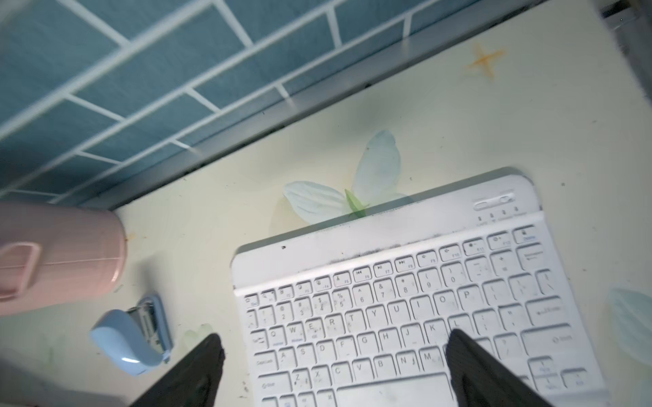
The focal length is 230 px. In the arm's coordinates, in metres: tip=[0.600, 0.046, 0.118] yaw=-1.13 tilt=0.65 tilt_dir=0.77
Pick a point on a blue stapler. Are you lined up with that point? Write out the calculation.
Blue stapler: at (130, 334)
Going straight down, the gripper lands at: (357, 296)
Error right in the image ≈ -0.191 m
Error up in the image ≈ -0.034 m
Image right, in the arm's axes = (cos(yaw), sin(yaw)) = (cos(-1.13), sin(-1.13)) = (0.427, -0.904)
Image up, in the arm's axes = (-sin(yaw), cos(yaw)) = (0.904, 0.427)
Move = error right × image right + error up × image up = -0.191 × (0.427, -0.904) + (-0.034) × (0.904, 0.427) = (-0.112, 0.158) m
New position = tip + move = (0.600, 0.046) + (-0.112, 0.158) = (0.488, 0.204) m
Length of the move = √((-0.112)² + 0.158²) = 0.194 m
Lined up (within 0.02 m)? 0.194 ≥ 0.02, so no
